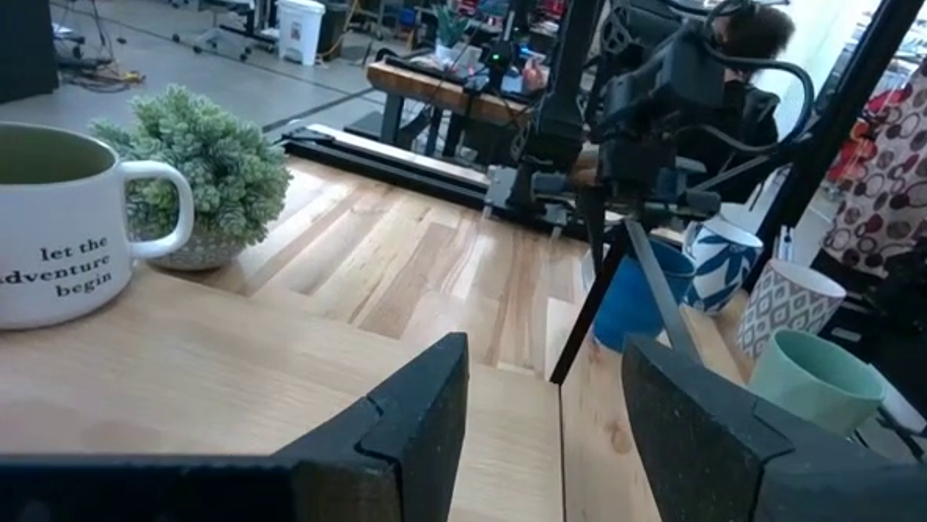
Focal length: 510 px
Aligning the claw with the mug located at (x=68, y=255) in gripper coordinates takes 24.7 centimetres left and 3.1 centimetres down.
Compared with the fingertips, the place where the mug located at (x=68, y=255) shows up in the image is higher.
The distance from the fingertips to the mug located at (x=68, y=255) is 29.6 centimetres.
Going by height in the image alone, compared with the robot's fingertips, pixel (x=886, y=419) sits lower.
